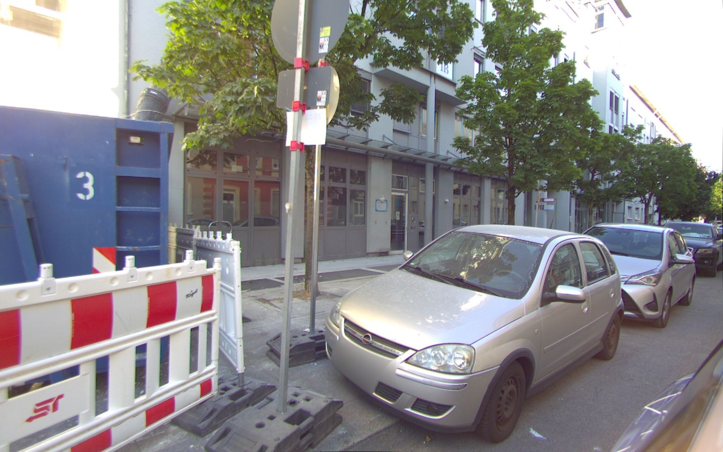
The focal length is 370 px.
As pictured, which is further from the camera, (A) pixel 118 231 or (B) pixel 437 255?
(B) pixel 437 255

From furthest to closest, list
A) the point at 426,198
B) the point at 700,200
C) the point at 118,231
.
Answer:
the point at 700,200, the point at 426,198, the point at 118,231

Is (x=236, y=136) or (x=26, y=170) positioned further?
(x=236, y=136)

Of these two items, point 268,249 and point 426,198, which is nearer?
point 268,249

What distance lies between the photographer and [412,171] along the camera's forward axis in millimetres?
14646

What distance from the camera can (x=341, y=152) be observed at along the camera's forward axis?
12174 mm

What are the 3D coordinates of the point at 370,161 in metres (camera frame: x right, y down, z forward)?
(0.49, -2.00, 12.99)

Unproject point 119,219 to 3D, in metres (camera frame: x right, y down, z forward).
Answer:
(-1.91, -0.01, 3.01)

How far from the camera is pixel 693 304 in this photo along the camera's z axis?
7.15 metres

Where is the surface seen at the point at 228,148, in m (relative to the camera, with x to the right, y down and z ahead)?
(-3.29, -1.82, 9.63)

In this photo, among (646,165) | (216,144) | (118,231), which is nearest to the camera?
(118,231)

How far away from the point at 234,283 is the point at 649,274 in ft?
23.2

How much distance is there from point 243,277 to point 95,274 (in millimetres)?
5732

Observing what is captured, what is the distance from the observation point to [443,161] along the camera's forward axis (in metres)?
13.9

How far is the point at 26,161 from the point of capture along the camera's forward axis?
2.65 metres

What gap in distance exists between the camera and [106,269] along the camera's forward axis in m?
2.85

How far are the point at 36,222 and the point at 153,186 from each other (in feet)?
2.61

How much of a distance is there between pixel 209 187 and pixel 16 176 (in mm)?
22656

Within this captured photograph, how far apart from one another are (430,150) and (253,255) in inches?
279

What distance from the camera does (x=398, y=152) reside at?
479 inches

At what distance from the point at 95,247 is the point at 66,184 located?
19.1 inches

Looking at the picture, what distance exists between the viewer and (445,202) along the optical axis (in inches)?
628

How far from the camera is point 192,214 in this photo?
9091 mm
